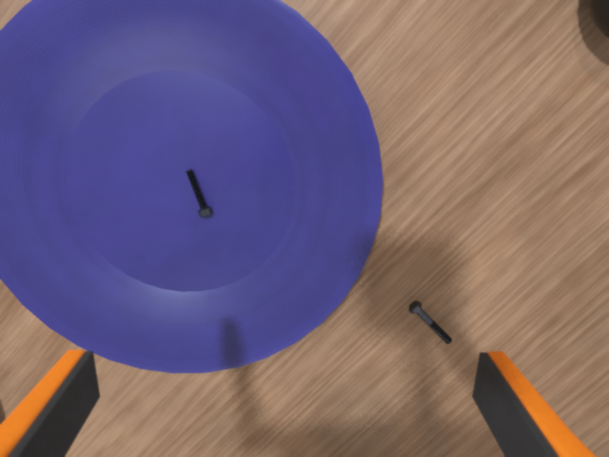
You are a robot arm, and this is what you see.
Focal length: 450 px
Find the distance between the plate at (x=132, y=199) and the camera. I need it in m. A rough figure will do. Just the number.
0.26
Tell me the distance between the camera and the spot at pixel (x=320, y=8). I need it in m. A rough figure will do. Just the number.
0.24
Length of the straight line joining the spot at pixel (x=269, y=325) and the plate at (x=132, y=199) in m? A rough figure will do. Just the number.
0.11
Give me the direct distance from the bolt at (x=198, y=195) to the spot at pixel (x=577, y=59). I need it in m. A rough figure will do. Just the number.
0.22
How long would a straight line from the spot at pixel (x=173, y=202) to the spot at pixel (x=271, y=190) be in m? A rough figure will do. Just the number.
0.06
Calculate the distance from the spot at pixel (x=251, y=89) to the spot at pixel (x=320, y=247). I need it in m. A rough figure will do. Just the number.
0.10
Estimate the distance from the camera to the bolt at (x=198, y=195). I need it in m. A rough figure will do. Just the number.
0.26
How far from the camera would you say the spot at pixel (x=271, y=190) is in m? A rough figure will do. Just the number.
0.26
